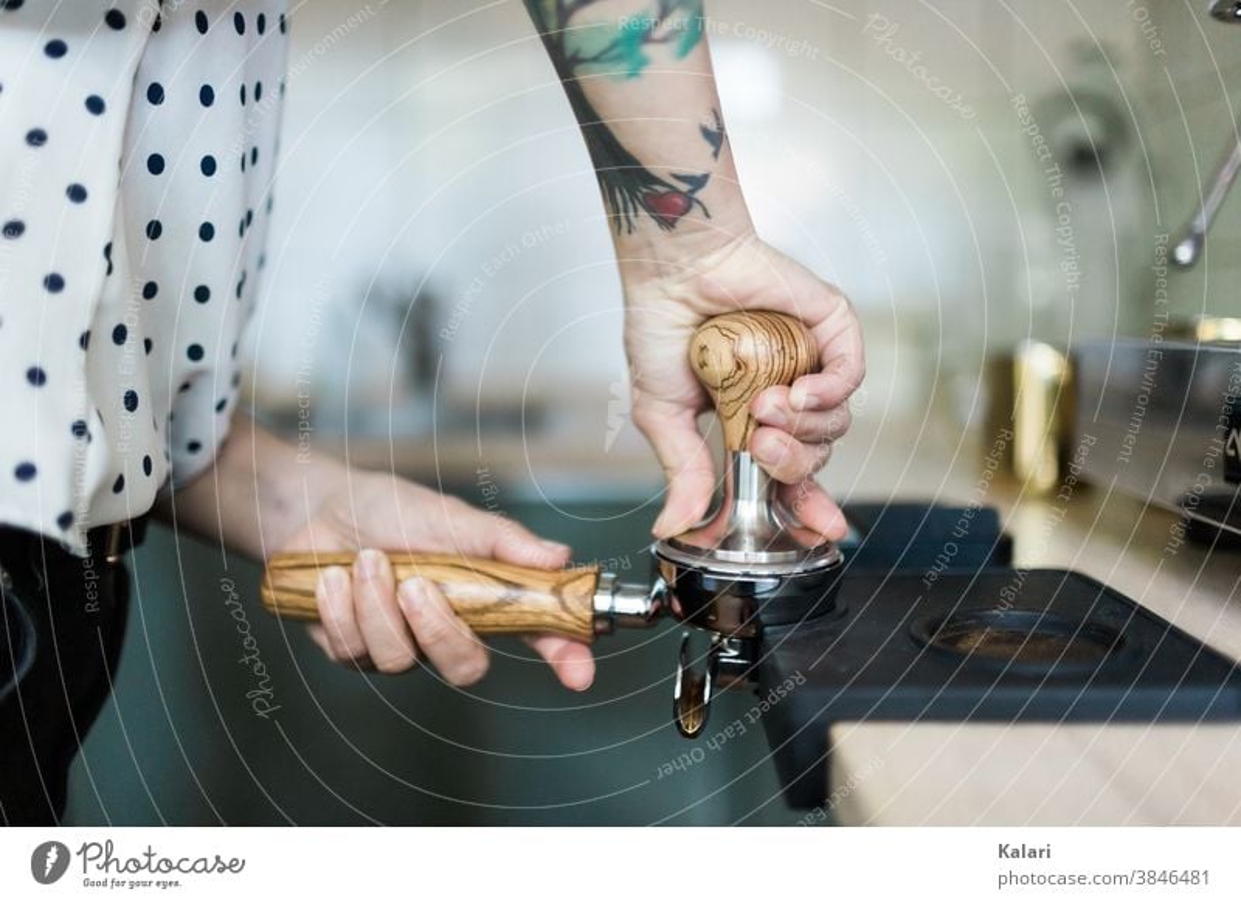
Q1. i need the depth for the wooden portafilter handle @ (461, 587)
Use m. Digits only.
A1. 0.594

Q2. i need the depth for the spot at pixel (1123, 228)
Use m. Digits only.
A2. 0.877

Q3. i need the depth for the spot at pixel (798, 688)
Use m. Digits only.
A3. 0.550

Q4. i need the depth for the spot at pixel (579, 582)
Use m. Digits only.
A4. 0.582

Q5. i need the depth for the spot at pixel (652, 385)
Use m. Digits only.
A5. 0.681

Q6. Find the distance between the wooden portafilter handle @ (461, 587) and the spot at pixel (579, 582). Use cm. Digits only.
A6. 4.3

